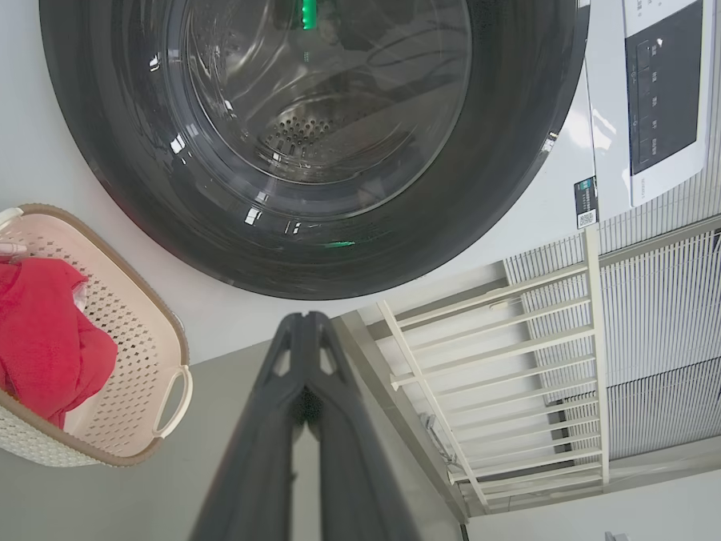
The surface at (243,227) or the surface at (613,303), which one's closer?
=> The surface at (243,227).
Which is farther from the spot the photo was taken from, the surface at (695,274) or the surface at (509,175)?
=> The surface at (695,274).
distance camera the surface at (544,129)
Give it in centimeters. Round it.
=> 40 centimetres.
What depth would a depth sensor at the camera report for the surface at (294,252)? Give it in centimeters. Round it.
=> 50 centimetres.
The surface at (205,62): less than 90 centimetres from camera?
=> Yes.
